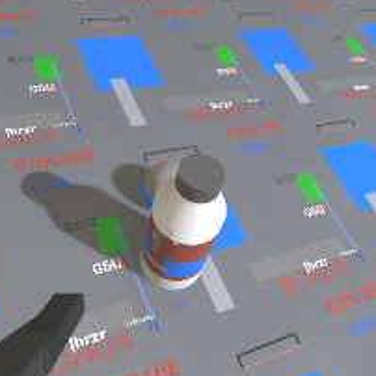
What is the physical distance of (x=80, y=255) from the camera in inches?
14.58

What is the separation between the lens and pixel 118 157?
1.440ft

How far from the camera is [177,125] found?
0.480 meters

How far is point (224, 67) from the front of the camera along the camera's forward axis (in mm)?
553

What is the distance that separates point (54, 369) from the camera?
315 mm

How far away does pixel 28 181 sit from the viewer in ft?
1.325

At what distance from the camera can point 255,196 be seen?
0.443 meters

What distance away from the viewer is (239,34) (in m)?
0.601

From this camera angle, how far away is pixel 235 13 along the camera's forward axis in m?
0.628
